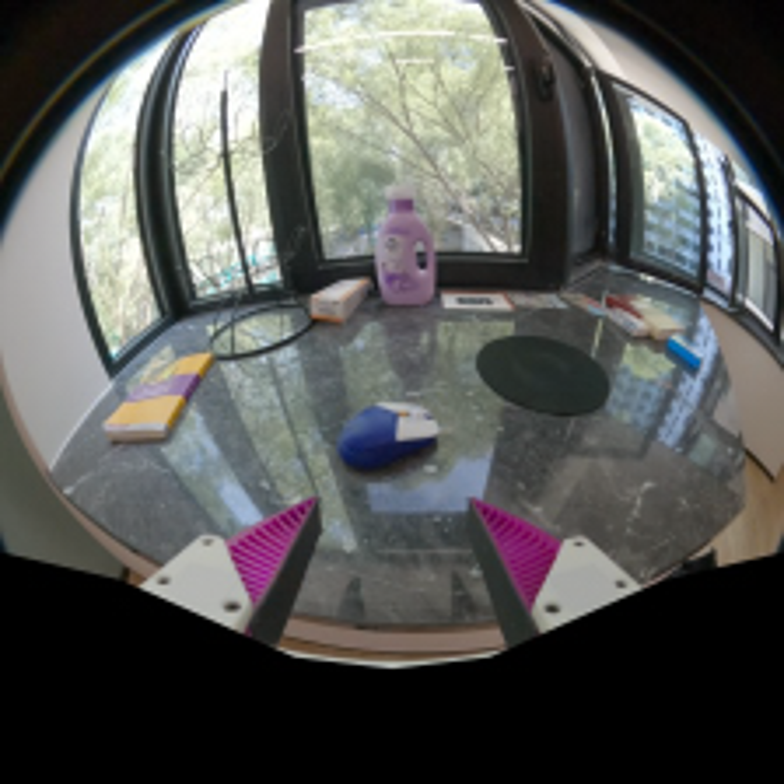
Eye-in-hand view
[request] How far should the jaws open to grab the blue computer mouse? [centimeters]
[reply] 5.6
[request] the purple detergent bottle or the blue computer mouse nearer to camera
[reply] blue computer mouse
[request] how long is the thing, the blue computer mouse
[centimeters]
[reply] 9.3
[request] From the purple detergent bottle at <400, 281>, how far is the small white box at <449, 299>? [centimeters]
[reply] 12.7
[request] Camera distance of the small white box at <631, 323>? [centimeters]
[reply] 52.0
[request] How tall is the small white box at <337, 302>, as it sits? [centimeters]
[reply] 5.6
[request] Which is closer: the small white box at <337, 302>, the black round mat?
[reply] black round mat
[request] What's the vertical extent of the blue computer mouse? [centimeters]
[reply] 4.0
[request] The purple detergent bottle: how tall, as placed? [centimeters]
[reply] 24.9
